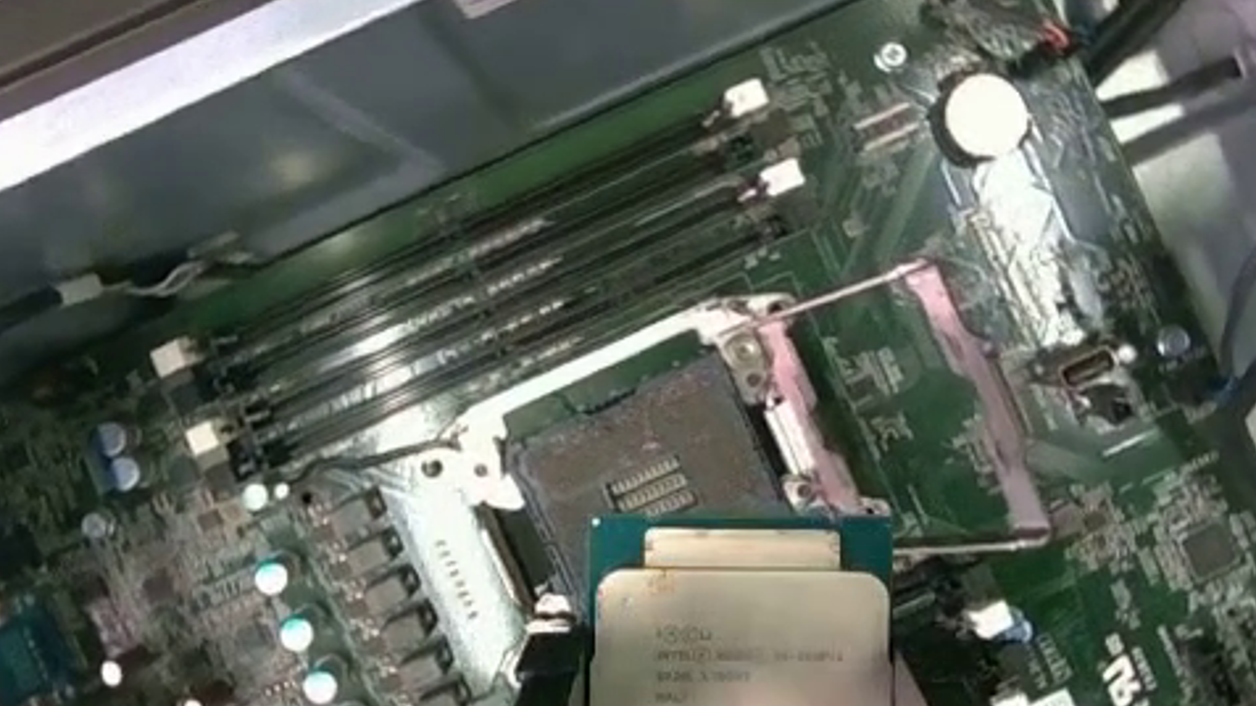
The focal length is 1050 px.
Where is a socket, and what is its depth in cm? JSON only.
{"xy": [643, 459], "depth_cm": 25.8}
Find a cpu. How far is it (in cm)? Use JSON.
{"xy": [741, 696], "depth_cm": 14.4}
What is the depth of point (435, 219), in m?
0.260
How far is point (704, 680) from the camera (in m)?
0.144
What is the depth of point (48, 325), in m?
0.231
